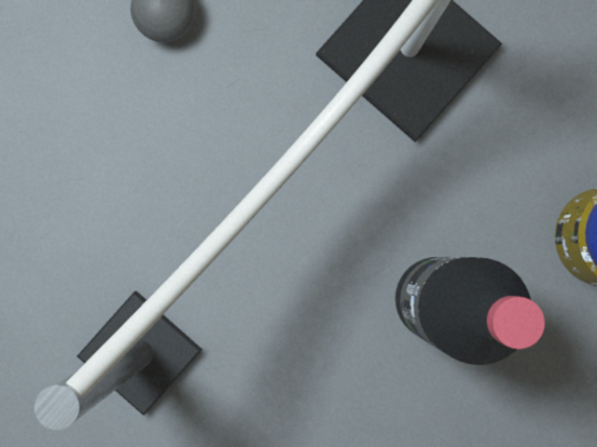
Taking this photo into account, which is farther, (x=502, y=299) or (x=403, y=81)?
(x=403, y=81)

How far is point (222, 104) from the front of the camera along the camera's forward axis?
850 millimetres

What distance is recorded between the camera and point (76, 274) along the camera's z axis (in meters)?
0.843

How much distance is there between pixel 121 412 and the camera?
83.9 centimetres

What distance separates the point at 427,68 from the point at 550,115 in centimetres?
12.2

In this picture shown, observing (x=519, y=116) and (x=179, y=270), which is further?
(x=519, y=116)

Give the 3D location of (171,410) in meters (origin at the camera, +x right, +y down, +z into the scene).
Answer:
(-0.114, 0.168, 0.840)

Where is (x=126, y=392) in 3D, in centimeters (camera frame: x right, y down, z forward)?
(-15.2, 14.9, 82.5)

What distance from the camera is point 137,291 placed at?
84.0cm

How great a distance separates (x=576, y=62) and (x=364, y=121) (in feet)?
0.662

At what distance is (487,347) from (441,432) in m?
0.243

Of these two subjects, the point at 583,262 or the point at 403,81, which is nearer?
the point at 583,262

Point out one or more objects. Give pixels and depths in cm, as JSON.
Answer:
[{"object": "bottle", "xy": [468, 308], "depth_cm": 61.1}]

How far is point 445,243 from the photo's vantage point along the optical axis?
847 millimetres

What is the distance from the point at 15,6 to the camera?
85.1cm

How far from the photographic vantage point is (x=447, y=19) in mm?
839

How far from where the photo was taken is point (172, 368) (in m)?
0.826

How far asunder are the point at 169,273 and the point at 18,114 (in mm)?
199
